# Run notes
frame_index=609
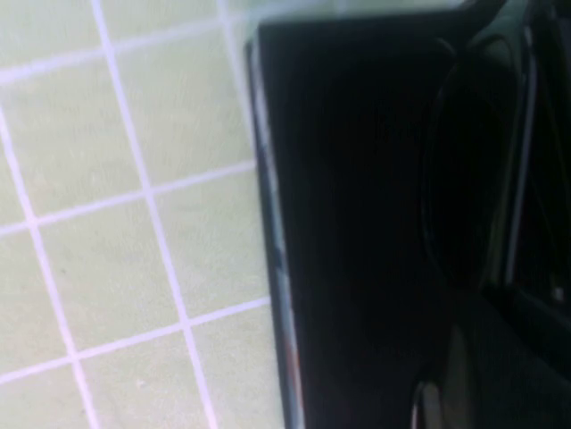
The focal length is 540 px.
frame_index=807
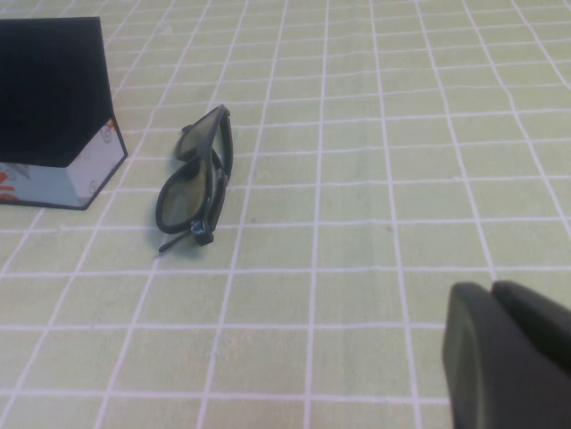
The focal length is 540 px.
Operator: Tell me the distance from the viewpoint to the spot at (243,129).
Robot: ~44.5 centimeters
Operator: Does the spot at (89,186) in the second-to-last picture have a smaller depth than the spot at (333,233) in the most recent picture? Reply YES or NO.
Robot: YES
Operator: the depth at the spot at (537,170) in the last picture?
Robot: ~36.6 centimeters
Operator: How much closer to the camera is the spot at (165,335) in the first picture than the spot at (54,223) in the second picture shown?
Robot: 18.7 centimeters
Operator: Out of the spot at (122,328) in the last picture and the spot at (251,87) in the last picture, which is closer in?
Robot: the spot at (122,328) in the last picture
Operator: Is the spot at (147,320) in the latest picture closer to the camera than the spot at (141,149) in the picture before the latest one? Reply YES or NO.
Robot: NO
